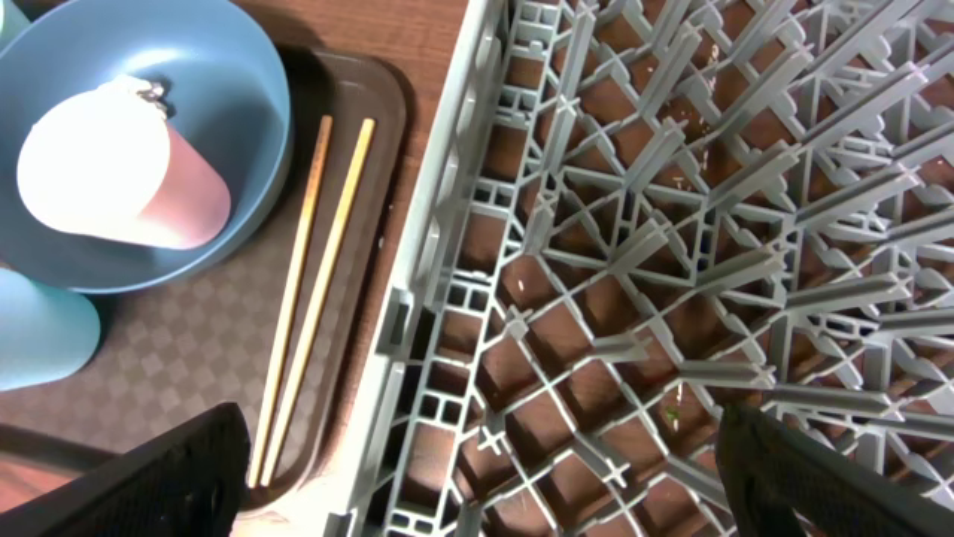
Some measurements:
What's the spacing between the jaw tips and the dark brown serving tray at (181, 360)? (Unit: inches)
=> 11.1 inches
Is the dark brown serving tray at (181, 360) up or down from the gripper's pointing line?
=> down
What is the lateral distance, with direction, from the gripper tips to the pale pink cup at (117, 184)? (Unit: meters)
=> left by 0.176 meters
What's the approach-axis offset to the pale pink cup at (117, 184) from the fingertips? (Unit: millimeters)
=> 158 millimeters
